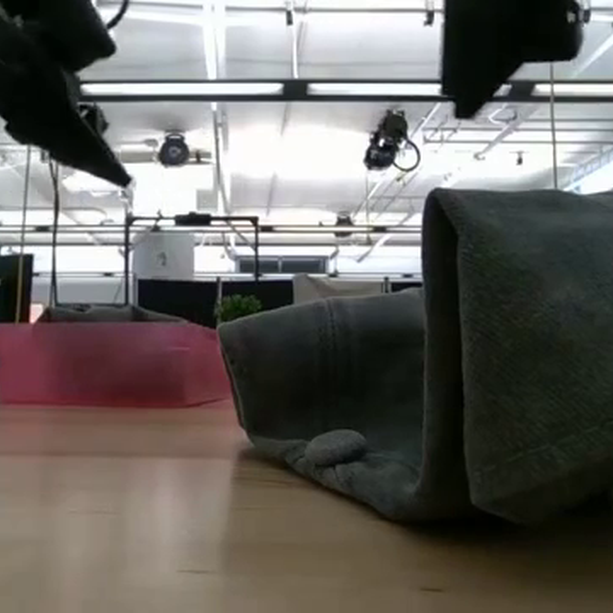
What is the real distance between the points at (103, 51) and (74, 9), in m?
0.046
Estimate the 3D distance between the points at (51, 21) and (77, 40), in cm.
2.1
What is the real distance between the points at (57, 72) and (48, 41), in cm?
4.9
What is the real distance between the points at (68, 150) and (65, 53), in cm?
8.8
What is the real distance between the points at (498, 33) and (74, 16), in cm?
29.9
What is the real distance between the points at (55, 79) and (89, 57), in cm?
8.0
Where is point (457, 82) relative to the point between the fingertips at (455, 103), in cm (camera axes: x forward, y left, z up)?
-1.5, 0.5, 0.5
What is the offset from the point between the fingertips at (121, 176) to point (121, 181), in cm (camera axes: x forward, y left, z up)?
1.7, 0.3, 0.0
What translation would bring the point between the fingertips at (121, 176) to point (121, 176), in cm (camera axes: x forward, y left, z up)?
1.7, 0.3, 0.4
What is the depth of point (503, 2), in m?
0.259
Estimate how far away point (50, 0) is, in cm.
46.7
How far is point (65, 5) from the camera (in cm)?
41.5
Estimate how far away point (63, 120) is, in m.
0.409
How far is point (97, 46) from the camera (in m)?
0.447
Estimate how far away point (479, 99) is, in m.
0.294
